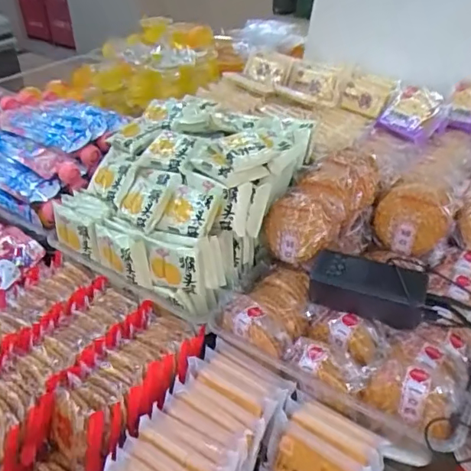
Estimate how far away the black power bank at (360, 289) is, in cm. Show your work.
Endpoints: (309, 275), (424, 304)
Physical size ≈ 14.4 cm
Apparent size = √((424 - 309)² + (304 - 275)²) = 119 px
Focal length ≈ 480 px
Depth = focal length · physical size / apparent size = 480 · 14.4 / 119 = 58.1 cm
